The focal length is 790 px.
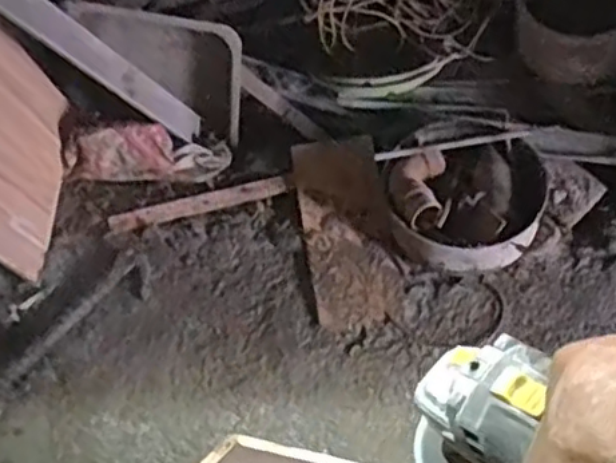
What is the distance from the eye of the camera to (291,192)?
1455mm

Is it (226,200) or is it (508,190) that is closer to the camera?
(508,190)

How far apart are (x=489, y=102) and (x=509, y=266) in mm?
338

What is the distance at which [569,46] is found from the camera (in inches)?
55.33

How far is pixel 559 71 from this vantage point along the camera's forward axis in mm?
1428

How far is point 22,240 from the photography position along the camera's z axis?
1.353 meters

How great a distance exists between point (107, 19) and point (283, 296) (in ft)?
2.140

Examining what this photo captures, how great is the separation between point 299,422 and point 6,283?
0.562 metres

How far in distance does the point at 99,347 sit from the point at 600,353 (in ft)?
3.565

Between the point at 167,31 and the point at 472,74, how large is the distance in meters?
0.594

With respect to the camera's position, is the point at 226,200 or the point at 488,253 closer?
the point at 488,253

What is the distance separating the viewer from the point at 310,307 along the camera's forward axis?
1.354 meters

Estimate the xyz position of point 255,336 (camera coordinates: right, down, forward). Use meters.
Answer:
(-0.088, 0.177, 1.333)

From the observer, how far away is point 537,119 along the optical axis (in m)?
1.483

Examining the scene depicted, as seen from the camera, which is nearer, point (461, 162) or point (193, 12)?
point (461, 162)

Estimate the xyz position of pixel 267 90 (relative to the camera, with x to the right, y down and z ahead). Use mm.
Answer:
(-78, -277, 1547)

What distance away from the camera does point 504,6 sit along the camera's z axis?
1403 mm

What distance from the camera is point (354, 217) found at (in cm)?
141.7

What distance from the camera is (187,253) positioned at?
1.412 metres

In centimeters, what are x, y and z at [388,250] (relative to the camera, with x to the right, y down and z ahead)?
(14.2, 3.4, 138.4)

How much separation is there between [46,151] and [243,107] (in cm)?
37.3
